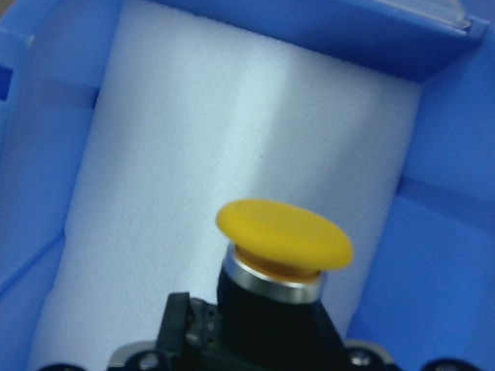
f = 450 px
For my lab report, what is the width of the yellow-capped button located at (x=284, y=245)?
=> 42 mm.
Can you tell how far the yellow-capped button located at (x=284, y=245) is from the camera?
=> 131 mm.
